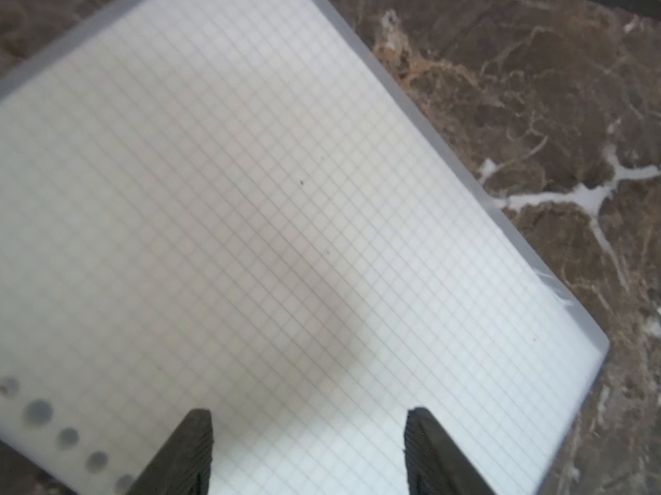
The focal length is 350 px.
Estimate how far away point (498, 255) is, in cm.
14.2
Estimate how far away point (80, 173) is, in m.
0.102
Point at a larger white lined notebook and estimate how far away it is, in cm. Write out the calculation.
Position in the image: (191, 220)
Opposite edges: (42, 466), (438, 137)
Span in pixels = sqrt((438 - 42)^2 + (466 - 137)^2) = 515 px
True span: about 16.1 cm
Depth = focal length * true span / span in pixels = 350 * 16.1 / 515 = 10.9 cm
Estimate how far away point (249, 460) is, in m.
0.108
